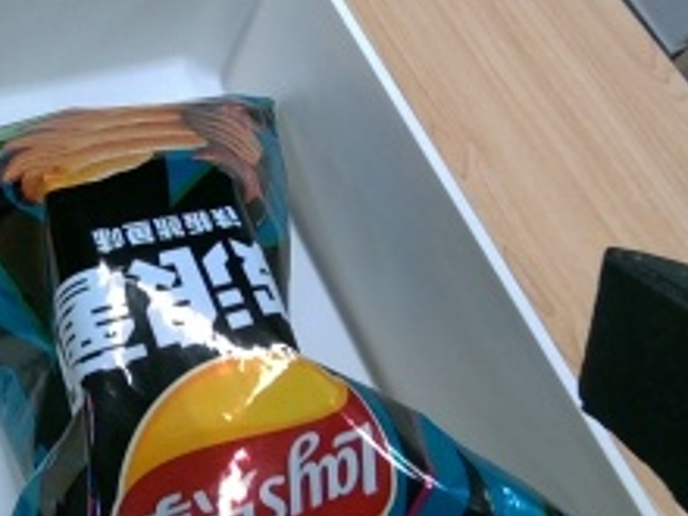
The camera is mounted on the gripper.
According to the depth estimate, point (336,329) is 27.1 cm from the camera.
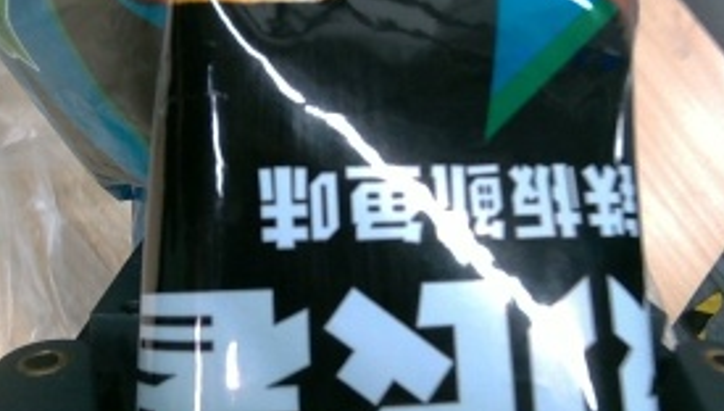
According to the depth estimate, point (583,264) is 6.7 cm from the camera.
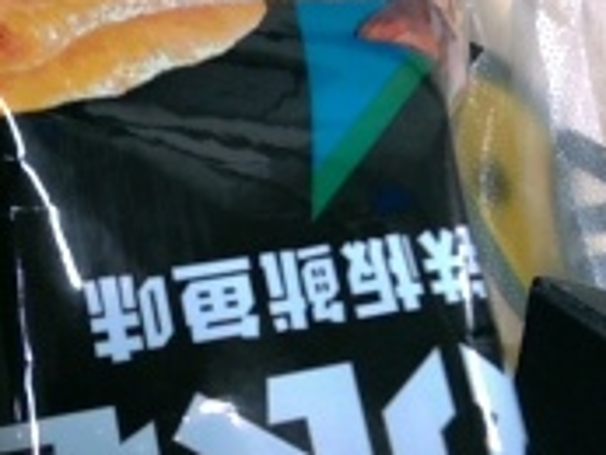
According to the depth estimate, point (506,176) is 17.6 cm from the camera.
